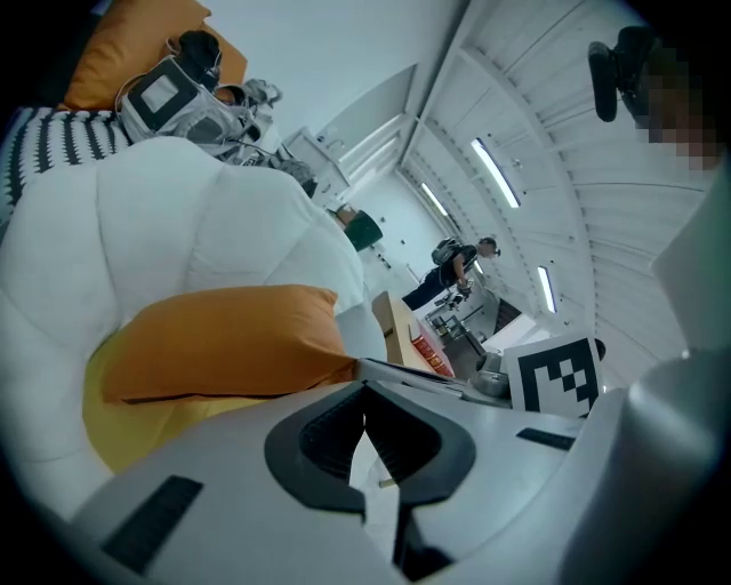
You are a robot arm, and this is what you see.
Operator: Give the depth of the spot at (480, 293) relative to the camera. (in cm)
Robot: 448.1 centimeters.
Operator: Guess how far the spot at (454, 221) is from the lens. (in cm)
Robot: 454.7 centimeters.
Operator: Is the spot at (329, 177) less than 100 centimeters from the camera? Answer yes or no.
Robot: No.
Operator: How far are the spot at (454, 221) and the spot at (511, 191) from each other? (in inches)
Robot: 110.5 inches.
